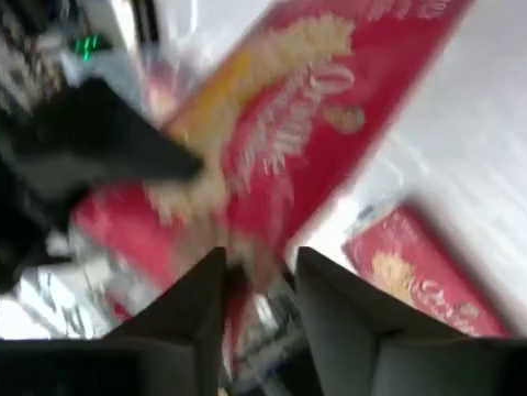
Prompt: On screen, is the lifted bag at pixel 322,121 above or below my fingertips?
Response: The lifted bag at pixel 322,121 appears above the fingertips in the picture.

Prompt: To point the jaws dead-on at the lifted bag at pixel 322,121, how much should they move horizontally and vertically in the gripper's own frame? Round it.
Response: It's 2 cm right and 4 cm up in the gripper's frame.

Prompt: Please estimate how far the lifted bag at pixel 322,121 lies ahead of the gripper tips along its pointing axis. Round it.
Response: 3 cm from the fingertips.

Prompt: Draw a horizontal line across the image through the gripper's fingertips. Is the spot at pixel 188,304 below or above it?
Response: In the image, the spot at pixel 188,304 is below the gripper's fingertips.

